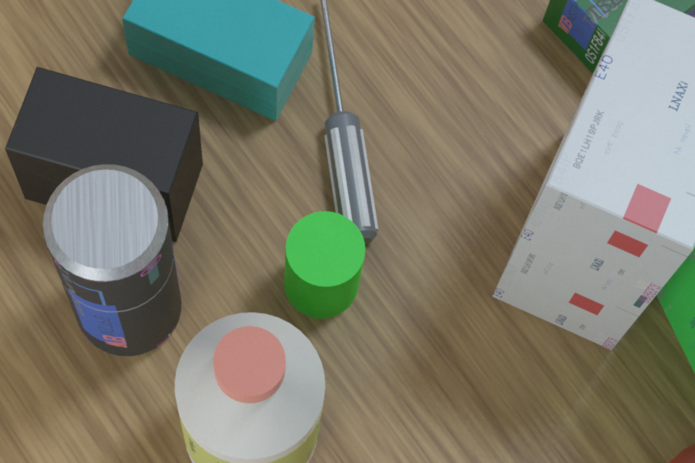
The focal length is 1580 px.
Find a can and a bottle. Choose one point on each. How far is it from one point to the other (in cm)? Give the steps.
Can: at (115, 258), depth ≈ 66.6 cm
Bottle: at (250, 392), depth ≈ 64.8 cm
Offset across the image ≈ 8.0 cm
Depth offset = 66.6 − 64.8 = 1.8 cm
Total distance = √(offset across the image² + depth offset²) = √(8.0² + 1.8²) = 8.2 cm
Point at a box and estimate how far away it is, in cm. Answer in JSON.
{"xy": [615, 186], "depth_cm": 65.8}
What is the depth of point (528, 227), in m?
0.706
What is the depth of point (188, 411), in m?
0.681
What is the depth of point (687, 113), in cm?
67.1
